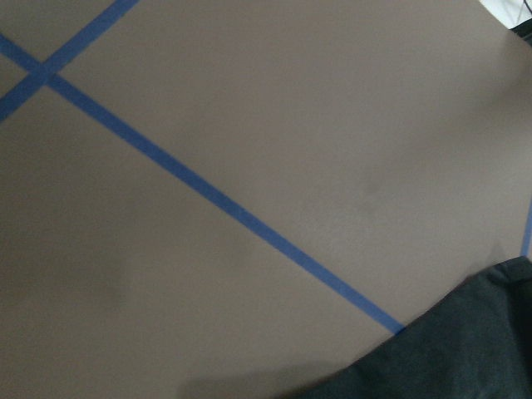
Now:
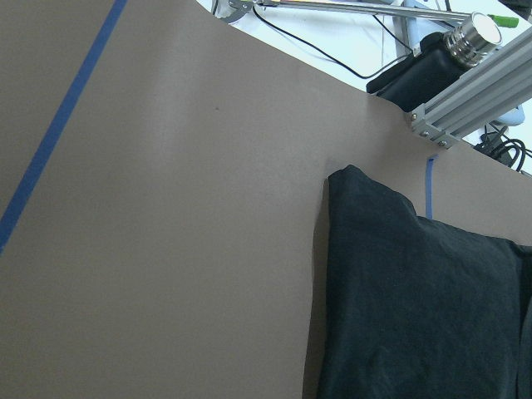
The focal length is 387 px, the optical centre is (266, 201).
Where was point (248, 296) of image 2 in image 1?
[353, 139]
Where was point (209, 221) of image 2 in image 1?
[335, 58]
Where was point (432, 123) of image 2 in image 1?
out of view
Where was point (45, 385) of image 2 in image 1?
[155, 113]
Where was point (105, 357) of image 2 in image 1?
[214, 120]
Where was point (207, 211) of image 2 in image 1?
[336, 49]
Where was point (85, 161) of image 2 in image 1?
out of view
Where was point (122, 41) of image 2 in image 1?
out of view
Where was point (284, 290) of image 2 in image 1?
[388, 153]
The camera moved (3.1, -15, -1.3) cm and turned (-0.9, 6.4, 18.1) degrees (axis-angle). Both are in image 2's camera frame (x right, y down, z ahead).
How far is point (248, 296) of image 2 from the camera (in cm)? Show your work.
In image 1: (353, 139)
Lens distortion: small
Corrected for the turn = (353, 139) rotated by (0.9, -6.4, -18.1) degrees = (285, 117)
Disparity in y = 117 − 296 = -179 px
Pixels from centre = 117 − 201 = -84 px
Depth = (focal length × move down − pixels from centre × move ahead) ÷ disparity = (387 × (-15) − (-84) × (-1.3)) ÷ (-179) = (-5805 − 109.2) ÷ (-179) = -5914.2 ÷ (-179) = 33.0 cm
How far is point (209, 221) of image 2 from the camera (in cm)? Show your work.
In image 1: (335, 58)
Lens distortion: small
Corrected for the turn = (335, 58) rotated by (0.9, -6.4, -18.1) degrees = (244, 45)
Disparity in y = 45 − 221 = -176 px
Pixels from centre = 45 − 201 = -156 px
Depth = (focal length × move down − pixels from centre × move ahead) ÷ disparity = (387 × (-15) − (-156) × (-1.3)) ÷ (-176) = (-5805 − 202.8) ÷ (-176) = -6007.8 ÷ (-176) = 34.1 cm
